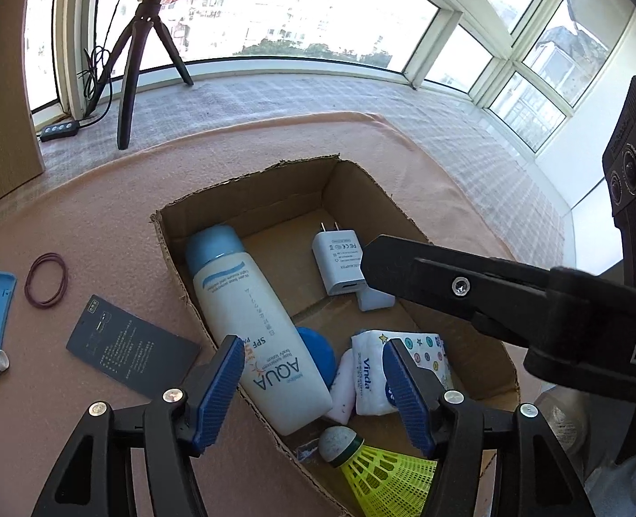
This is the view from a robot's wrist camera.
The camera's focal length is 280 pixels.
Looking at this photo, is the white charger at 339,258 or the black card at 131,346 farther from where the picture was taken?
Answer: the white charger
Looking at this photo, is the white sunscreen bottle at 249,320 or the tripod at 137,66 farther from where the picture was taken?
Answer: the tripod
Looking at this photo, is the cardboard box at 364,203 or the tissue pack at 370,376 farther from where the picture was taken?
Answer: the cardboard box
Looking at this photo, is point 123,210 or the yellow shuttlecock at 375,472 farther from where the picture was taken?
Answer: point 123,210
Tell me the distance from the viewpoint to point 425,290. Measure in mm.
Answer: 78 mm
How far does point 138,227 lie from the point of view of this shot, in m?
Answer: 0.203 m
